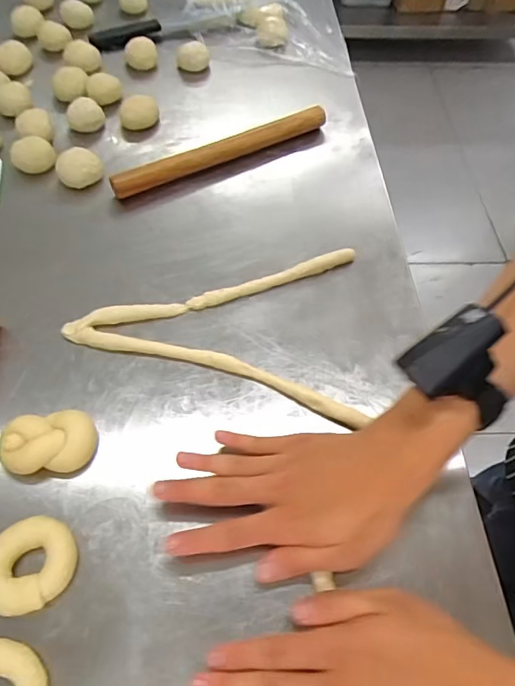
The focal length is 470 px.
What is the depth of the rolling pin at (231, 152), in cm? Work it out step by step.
Endpoints: (112, 190), (325, 115)
Actual span ≈ 28.9 cm
Span in the image = √((325 - 112)² + (190 - 115)²) = 226 px
Distance = focal length · actual span / span in the image = 470 · 28.9 / 226 = 60.1 cm
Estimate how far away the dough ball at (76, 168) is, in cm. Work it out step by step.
Endpoints: (54, 168), (103, 168)
Actual span ≈ 6.0 cm
Span in the image = 103 - 54 = 49 px
Distance = focal length · actual span / span in the image = 470 · 6.0 / 49 = 57.6 cm
